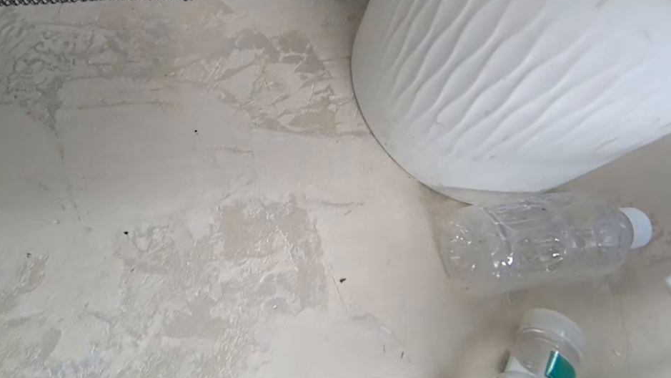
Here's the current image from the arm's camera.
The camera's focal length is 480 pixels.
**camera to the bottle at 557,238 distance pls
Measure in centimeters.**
I'd estimate 33.4cm.

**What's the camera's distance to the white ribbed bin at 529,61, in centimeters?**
25.5cm.

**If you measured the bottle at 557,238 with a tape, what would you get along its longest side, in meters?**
My estimate is 0.166m.

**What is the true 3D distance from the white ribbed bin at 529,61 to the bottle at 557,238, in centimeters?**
Estimated: 14.1cm.

